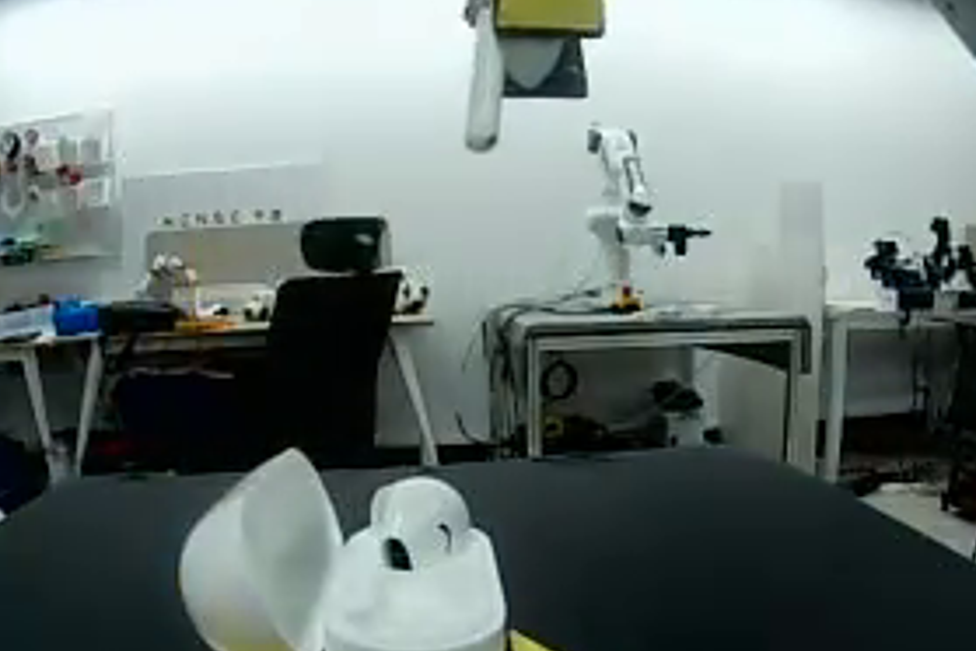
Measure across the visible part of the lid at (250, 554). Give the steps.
Physical span ~ 2.4 cm
Edges: (186, 542), (331, 570)
Apparent span = sqrt((331 - 186)**2 + (570 - 542)**2) = 148 px
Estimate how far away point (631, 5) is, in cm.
297.8
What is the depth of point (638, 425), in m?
3.12
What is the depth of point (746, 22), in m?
2.99
